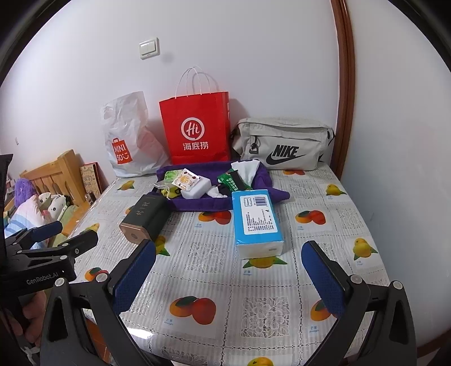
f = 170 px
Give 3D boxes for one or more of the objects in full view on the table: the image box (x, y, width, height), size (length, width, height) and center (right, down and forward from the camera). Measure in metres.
blue and white box: [232, 189, 51, 70]; [0.149, 0.087, 0.061]; [0.062, 0.089, 0.365] m

